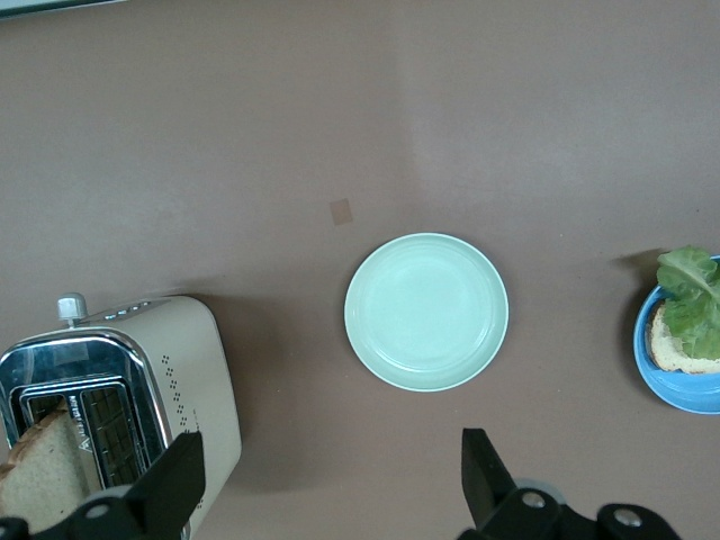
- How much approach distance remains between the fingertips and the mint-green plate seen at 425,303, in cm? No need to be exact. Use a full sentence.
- Depth-wise, along the approach, the mint-green plate seen at 425,303 lies in front of the fingers by 38 centimetres.
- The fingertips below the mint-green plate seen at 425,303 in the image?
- Yes.
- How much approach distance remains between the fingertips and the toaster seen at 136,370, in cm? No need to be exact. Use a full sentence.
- Depth-wise, along the approach, the toaster seen at 136,370 lies in front of the fingers by 23 centimetres.
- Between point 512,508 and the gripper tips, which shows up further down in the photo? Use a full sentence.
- In the photo, point 512,508 appears further down.
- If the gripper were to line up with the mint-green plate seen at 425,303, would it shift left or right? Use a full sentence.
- The lateral correction needed for the mint-green plate seen at 425,303 is to the right.
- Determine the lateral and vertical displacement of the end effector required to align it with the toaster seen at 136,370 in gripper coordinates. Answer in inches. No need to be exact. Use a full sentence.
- In the end effector's frame, pointing the fingers straight at the toaster seen at 136,370 calls for a shift of 8 inches to the left and 2 inches down.
